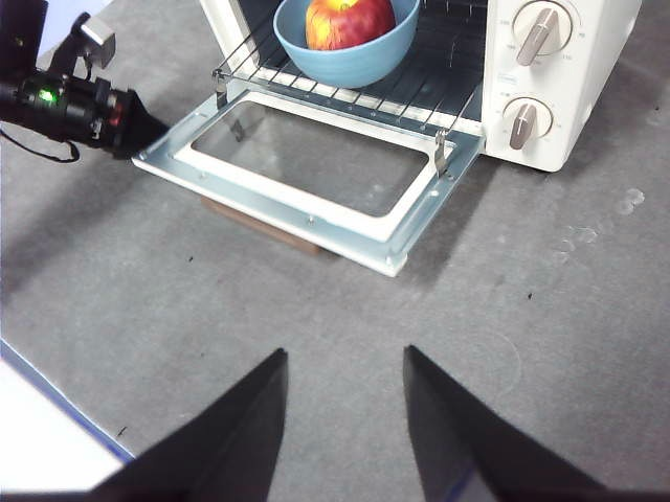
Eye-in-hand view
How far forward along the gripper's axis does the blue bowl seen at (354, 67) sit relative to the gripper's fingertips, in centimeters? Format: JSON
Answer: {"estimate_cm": 28.8}
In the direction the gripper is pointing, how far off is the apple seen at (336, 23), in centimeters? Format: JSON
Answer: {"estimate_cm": 29.7}
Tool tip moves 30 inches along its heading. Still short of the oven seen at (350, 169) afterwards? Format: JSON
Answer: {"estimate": false}
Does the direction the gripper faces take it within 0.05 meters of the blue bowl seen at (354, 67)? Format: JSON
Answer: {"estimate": false}
